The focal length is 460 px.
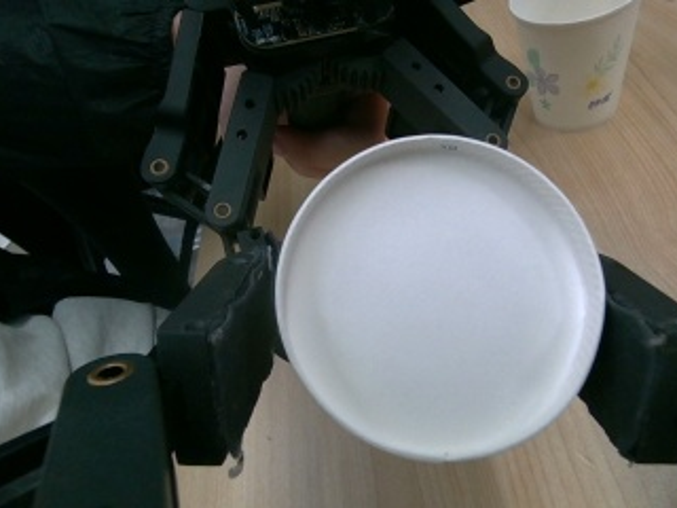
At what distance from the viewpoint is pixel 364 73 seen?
5.98 inches

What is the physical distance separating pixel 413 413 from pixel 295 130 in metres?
0.152

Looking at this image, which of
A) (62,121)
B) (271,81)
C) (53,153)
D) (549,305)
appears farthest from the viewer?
(53,153)

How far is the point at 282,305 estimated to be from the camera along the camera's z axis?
80 mm

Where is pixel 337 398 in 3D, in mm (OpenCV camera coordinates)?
(0, 24, 77)

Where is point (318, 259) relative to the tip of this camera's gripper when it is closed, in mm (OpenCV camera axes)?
(-21, -8, -30)

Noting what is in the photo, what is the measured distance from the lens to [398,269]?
79 mm

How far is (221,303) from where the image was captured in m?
0.076

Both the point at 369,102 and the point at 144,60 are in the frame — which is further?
the point at 144,60

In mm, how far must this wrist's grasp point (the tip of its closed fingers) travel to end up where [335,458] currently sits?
142

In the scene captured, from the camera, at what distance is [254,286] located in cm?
8.4

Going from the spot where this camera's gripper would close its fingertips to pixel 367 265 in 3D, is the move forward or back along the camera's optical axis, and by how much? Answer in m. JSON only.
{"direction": "back", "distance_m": 0.031}

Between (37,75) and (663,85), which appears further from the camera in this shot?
(663,85)

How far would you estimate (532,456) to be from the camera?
0.612ft

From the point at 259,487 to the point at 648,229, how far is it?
0.779ft

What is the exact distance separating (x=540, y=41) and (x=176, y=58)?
7.98 inches

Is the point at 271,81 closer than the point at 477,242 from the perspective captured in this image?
No

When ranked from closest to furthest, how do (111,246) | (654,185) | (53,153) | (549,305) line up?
(549,305) < (654,185) < (53,153) < (111,246)

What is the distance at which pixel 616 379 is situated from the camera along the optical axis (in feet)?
0.239

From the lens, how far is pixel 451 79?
0.517ft

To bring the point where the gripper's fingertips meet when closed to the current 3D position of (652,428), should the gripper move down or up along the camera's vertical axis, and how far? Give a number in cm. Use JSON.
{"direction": "down", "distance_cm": 1.9}

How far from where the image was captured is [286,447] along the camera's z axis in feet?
0.766

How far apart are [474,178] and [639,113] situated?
0.273m

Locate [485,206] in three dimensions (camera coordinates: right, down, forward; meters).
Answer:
(0.026, -0.008, 0.079)

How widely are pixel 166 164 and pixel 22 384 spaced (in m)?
0.221

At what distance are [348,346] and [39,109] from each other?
27.1 cm

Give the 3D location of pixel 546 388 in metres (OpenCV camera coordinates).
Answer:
(0.035, 0.022, 0.074)
